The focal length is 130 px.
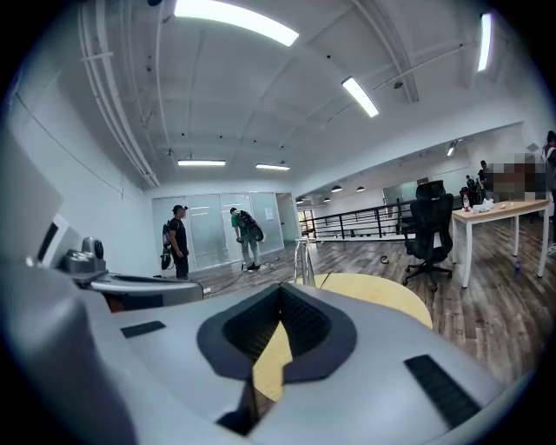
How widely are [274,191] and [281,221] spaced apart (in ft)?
4.69

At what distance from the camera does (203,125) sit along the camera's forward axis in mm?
2753

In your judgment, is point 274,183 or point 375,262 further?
point 274,183

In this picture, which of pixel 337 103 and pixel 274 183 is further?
pixel 274 183

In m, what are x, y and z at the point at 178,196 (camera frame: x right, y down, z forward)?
(-3.292, -0.722, 3.624)

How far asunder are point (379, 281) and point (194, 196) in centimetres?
484.4

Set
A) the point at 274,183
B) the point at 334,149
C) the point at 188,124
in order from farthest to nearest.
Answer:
the point at 274,183, the point at 334,149, the point at 188,124

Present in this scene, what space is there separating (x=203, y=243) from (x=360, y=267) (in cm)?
429.2

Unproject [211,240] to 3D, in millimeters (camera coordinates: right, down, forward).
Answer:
(-2238, 694, 3991)

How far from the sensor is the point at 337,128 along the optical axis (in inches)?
134.87

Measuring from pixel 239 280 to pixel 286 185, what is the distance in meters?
4.39

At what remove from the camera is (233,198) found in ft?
14.92

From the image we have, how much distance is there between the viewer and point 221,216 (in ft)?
13.94

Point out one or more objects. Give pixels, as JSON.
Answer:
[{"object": "lamp", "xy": [301, 262]}]

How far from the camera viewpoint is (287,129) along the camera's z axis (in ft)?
11.76

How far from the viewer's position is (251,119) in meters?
2.98

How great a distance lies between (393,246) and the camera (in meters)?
2.55

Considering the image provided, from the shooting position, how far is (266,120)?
10.200 feet
